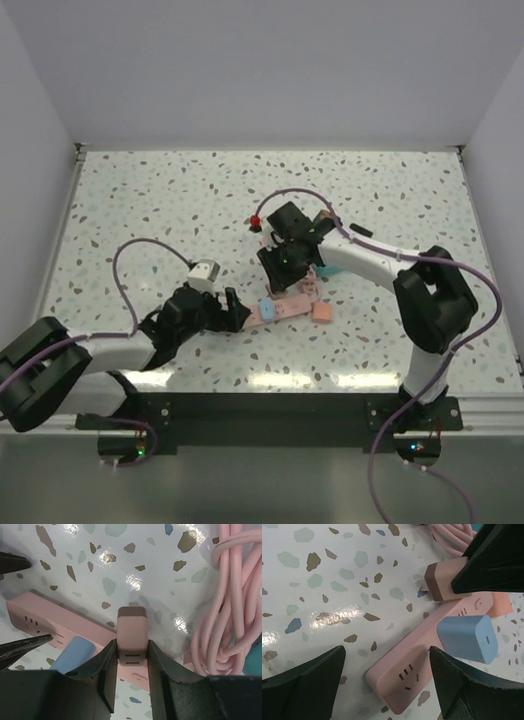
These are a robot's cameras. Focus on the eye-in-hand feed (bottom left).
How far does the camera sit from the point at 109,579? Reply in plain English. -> I'd estimate 16.9 cm.
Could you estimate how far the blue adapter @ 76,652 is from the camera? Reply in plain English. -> The depth is 15.1 cm.
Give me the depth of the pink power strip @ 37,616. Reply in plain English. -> Close to 16.6 cm.
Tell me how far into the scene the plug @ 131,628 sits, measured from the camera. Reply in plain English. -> About 13.5 cm.
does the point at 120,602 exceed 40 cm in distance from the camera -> no
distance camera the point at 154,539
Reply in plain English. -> That's 14.4 cm.
